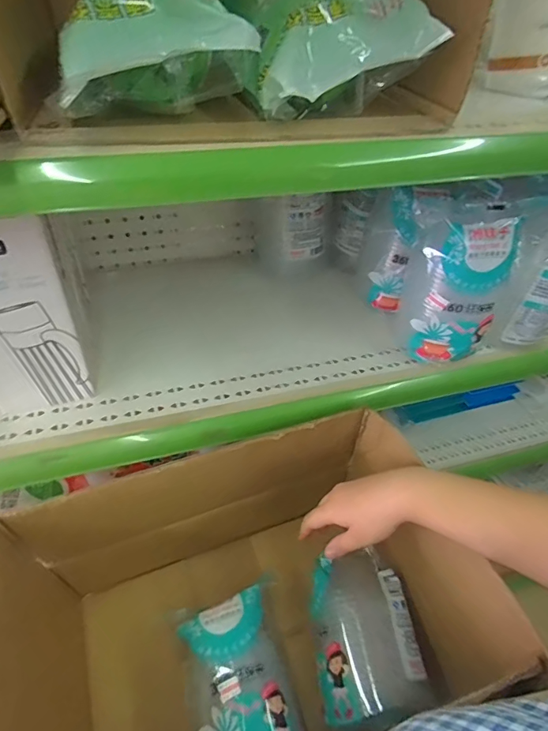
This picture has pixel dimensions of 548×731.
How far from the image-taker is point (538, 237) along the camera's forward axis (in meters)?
0.50

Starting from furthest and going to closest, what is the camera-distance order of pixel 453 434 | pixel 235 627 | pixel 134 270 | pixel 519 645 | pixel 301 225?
pixel 453 434 > pixel 134 270 > pixel 301 225 > pixel 235 627 > pixel 519 645

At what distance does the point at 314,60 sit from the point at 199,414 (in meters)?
0.35

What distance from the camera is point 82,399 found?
499mm

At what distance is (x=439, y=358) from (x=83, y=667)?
580mm

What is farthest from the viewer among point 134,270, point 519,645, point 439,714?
point 134,270

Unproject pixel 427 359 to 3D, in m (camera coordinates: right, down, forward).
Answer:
(0.188, -0.007, 0.545)

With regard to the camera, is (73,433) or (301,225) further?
(301,225)

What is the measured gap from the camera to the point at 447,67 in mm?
361

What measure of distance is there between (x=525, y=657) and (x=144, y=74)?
506 mm

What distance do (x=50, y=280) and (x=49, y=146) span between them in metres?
0.14

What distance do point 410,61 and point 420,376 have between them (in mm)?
331

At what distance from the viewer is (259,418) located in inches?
19.79

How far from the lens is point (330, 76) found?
315 millimetres

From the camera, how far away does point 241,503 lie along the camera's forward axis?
0.61 m

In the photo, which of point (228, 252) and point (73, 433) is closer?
point (73, 433)

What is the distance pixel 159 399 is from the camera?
506mm

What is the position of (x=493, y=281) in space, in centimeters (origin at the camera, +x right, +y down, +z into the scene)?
(23.5, -9.0, 47.9)

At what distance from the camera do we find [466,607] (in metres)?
0.44

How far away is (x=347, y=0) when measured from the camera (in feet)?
1.07

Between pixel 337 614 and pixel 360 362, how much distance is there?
30.6 cm

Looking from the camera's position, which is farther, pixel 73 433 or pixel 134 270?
pixel 134 270

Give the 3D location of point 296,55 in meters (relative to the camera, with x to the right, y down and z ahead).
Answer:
(0.016, -0.214, 0.308)
